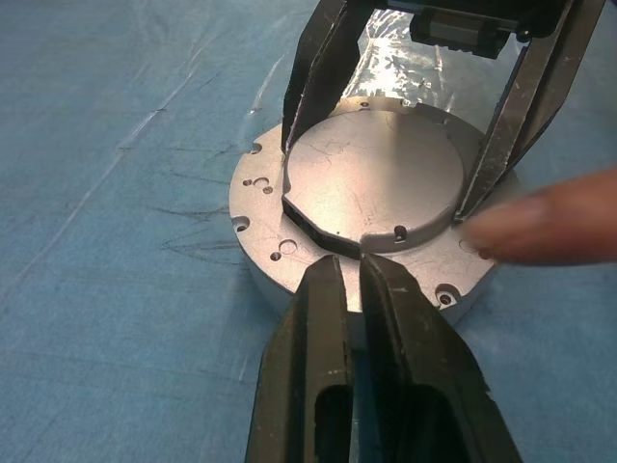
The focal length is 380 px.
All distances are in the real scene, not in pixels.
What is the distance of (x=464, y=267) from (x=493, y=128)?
4.2cm

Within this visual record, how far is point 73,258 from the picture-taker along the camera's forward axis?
162 mm

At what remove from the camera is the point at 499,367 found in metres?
0.122

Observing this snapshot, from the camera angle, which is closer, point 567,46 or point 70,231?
point 567,46

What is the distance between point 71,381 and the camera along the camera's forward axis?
0.129 m

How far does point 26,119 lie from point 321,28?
8.21 inches

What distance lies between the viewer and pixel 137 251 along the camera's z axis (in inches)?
6.36

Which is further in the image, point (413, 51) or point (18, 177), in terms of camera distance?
point (413, 51)

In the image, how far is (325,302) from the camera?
0.078 meters

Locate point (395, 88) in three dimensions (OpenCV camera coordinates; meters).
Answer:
(0.051, -0.087, 0.226)

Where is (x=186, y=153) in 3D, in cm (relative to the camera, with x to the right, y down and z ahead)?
(-6.6, -4.2, 20.0)

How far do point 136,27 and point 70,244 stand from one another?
0.222 m

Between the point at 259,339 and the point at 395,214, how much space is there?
0.214 ft

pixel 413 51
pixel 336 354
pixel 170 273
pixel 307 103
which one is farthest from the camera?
pixel 413 51

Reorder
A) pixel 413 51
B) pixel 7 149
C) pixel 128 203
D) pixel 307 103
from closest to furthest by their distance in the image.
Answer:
pixel 307 103
pixel 128 203
pixel 7 149
pixel 413 51

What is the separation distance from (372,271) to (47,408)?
4.65 inches

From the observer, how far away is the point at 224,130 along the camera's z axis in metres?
0.210

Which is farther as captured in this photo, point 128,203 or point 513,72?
point 128,203

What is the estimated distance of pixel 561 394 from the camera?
0.377 feet

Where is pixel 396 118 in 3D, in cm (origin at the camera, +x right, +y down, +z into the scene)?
(3.1, -4.1, 13.4)

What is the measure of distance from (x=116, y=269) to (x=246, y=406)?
3.20 inches

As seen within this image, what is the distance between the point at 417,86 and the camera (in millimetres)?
226

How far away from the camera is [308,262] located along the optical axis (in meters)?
0.110
